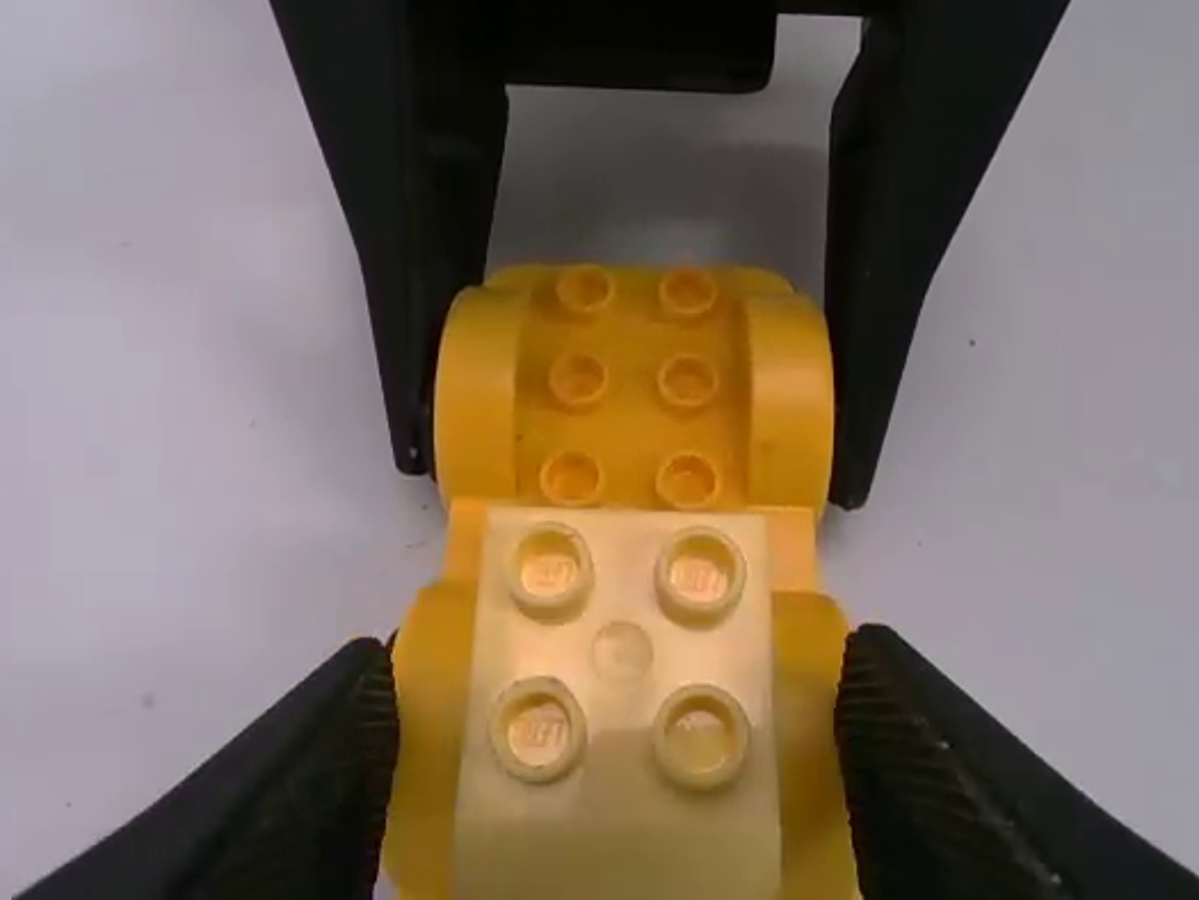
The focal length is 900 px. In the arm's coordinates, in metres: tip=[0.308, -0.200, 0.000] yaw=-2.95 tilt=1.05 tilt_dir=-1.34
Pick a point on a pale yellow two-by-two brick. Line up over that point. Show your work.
Pale yellow two-by-two brick: at (620, 766)
Spot straight below the gripper: (620, 683)
Gap right in the picture ≈ 0.000 m
Gap up in the picture ≈ -0.008 m
Picture right, in the arm's axes = (cos(yaw), sin(yaw)) = (cos(-2.95), sin(-2.95)) = (-0.982, -0.190)
Picture up, in the arm's axes = (-sin(yaw), cos(yaw)) = (0.190, -0.982)
Move = gap right * picture right + gap up * picture up = 0.000 * (-0.982, -0.190) + (-0.008) * (0.190, -0.982) = (-0.002, 0.008) m
Target = tip + move = (0.308, -0.200) + (-0.002, 0.008) = (0.306, -0.192) m
Length of the move = sqrt((-0.002)^2 + 0.008^2) = 0.008 m
Lined up to begin with (within 0.02 m)? 0.008 < 0.02, so yes
